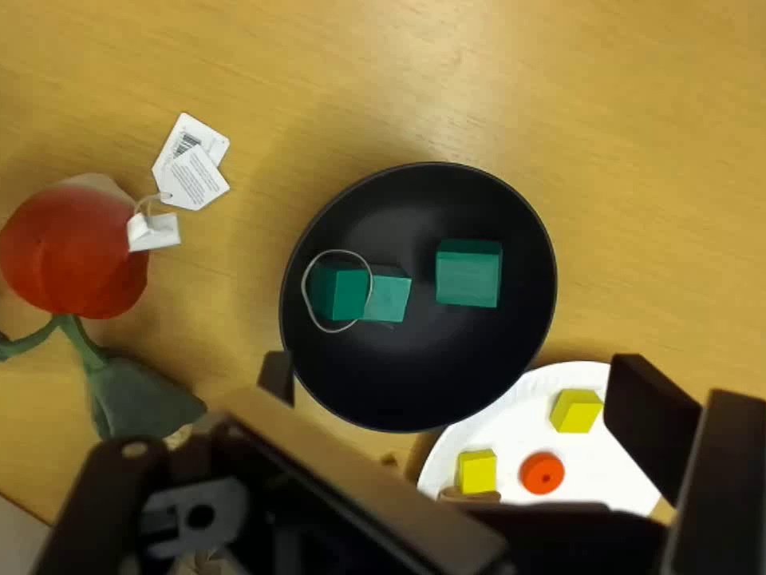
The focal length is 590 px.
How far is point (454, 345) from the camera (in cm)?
41.1
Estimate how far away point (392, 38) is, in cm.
35.3
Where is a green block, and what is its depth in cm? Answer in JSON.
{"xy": [468, 258], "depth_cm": 37.0}
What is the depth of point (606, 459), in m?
0.48
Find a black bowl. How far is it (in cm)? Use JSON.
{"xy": [404, 376], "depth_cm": 41.3}
